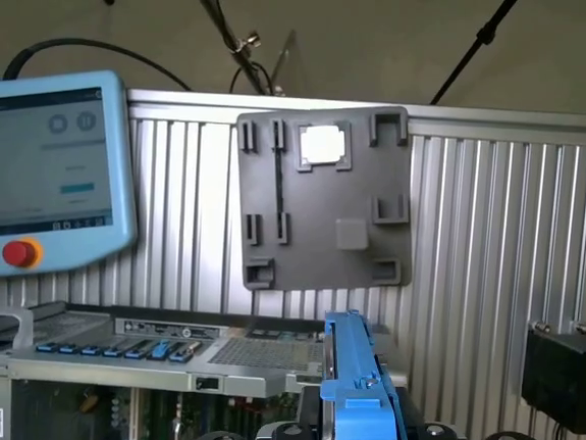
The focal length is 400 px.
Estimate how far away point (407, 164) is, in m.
0.485
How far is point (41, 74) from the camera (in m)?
1.331
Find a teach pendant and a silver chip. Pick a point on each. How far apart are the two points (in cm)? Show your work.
Teach pendant: at (61, 164), depth ≈ 46.8 cm
Silver chip: at (323, 143), depth ≈ 47.2 cm
Offset in the image plane ≈ 31.0 cm
Depth offset = 47.2 − 46.8 = 0.4 cm
Straight-line distance = √(offset in the image plane² + depth offset²) = √(31.0² + 0.4²) = 31.0 cm
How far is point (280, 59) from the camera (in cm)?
116.4
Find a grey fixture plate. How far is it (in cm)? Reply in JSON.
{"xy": [326, 195], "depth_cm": 48.7}
